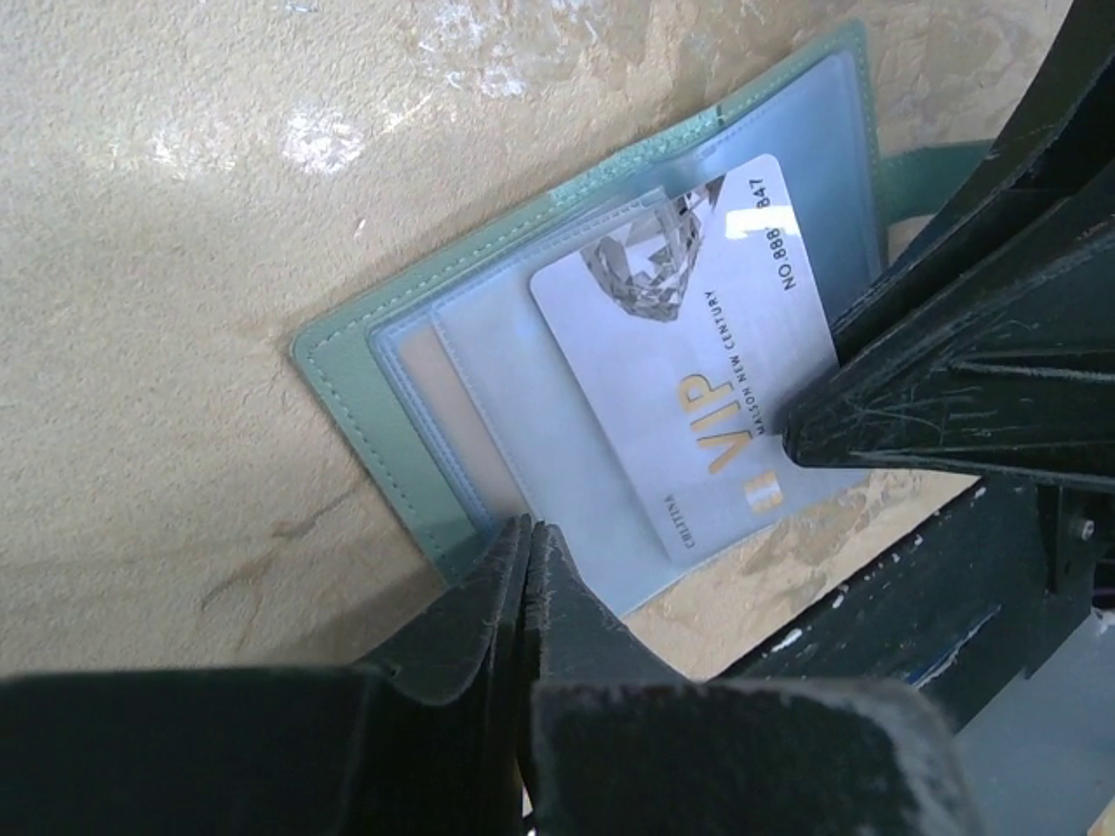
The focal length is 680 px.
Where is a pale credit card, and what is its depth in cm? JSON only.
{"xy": [687, 317], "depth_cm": 14.1}
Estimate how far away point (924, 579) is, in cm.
26.3
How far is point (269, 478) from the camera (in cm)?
12.7
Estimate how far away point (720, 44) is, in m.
0.160
